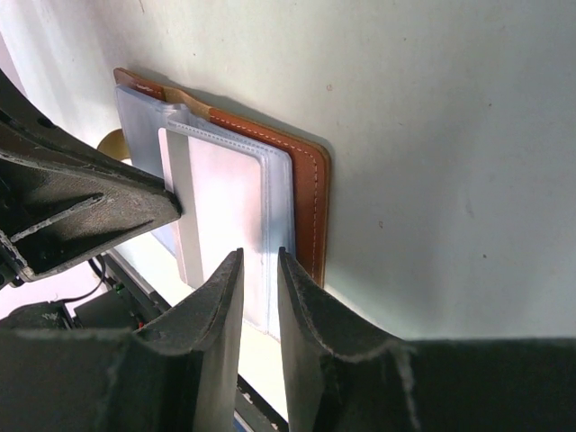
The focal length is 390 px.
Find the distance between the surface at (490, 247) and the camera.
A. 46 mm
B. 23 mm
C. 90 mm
C.
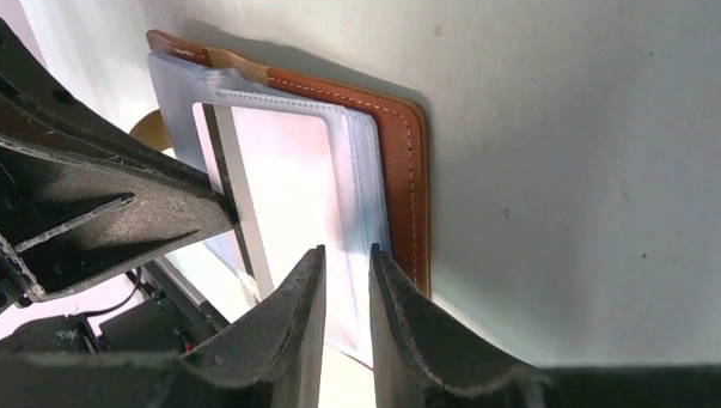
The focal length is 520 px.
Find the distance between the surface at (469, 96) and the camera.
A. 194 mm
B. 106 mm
B.
